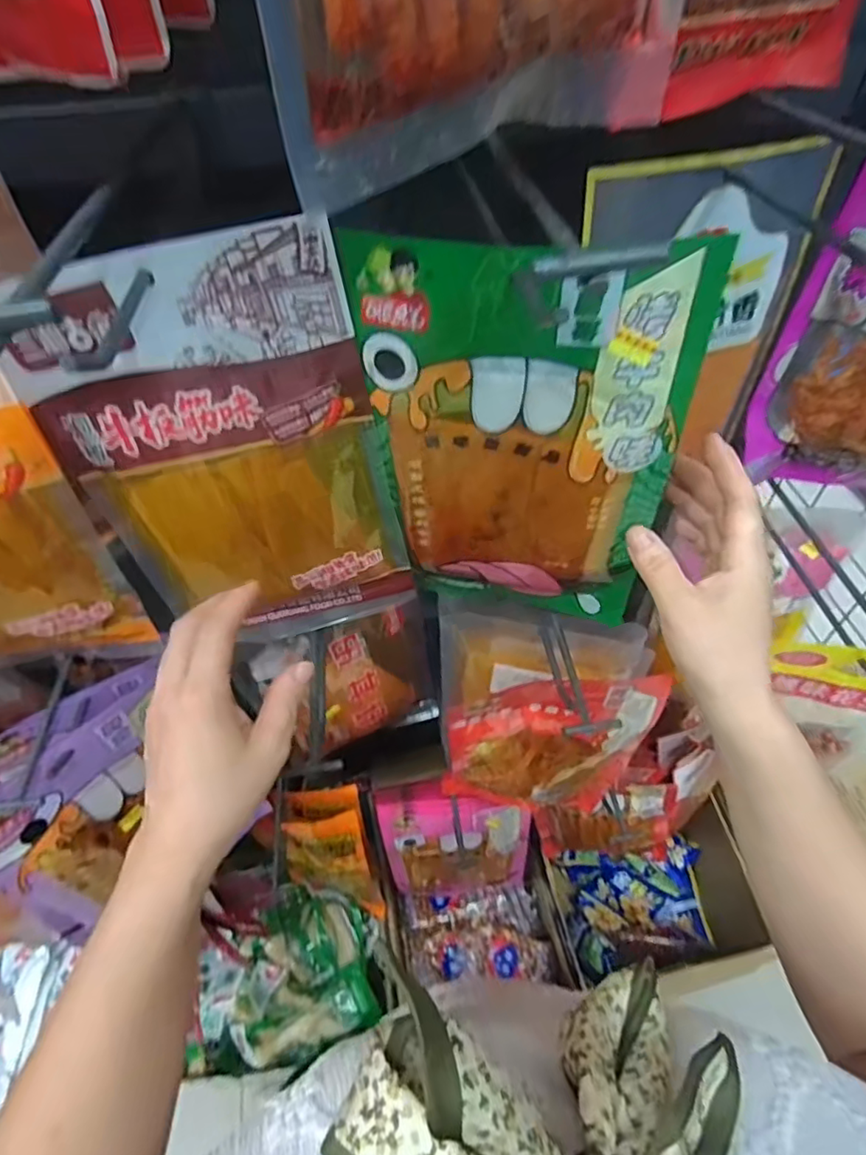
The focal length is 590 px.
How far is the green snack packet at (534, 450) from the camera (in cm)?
35.0
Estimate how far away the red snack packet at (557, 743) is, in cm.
54.7
